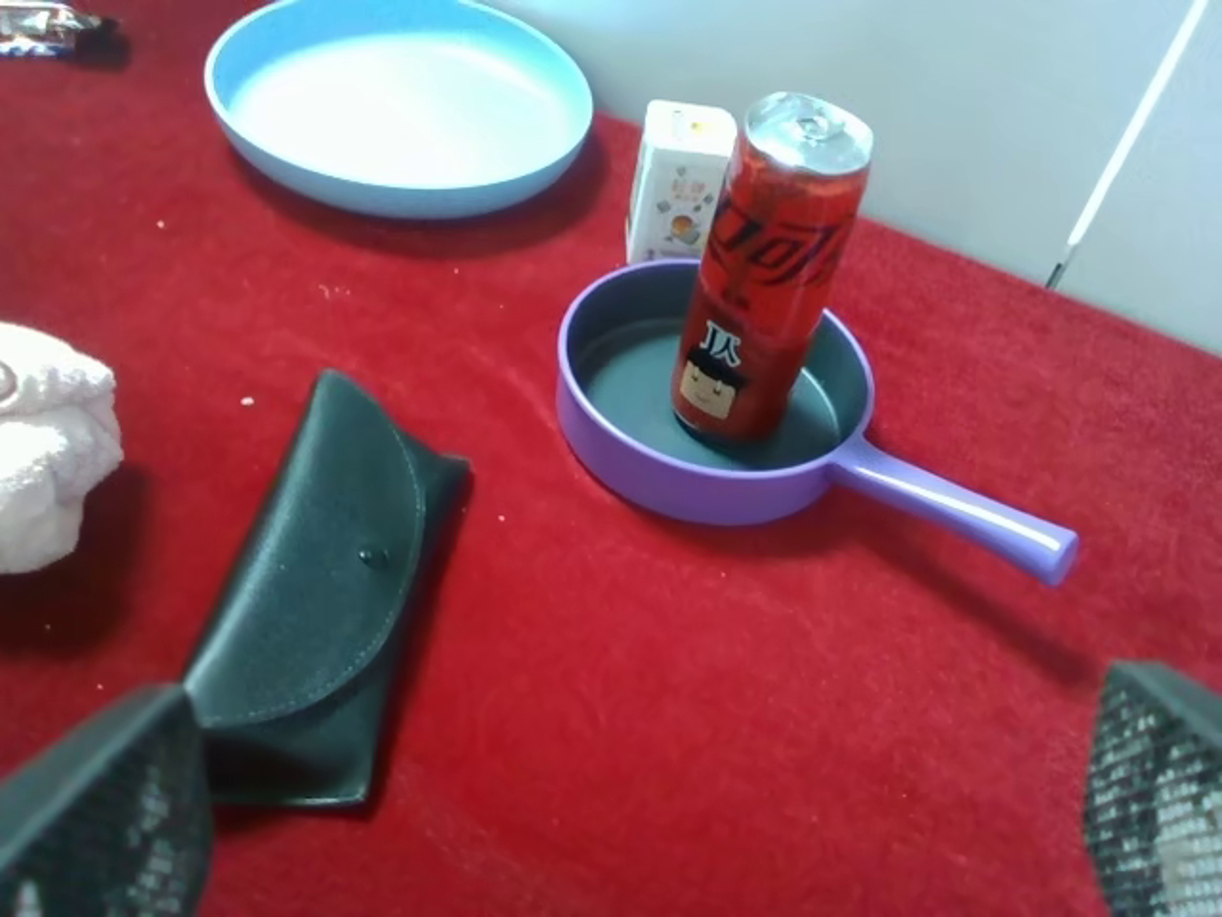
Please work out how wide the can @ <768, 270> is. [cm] 5.2 cm.
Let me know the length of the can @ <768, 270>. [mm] 158 mm.
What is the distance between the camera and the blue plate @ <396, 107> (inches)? 26.9 in.
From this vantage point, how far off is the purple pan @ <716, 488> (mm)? 480 mm.
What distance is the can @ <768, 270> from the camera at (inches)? 17.8 in.
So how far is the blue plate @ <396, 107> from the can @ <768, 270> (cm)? 32.5 cm.
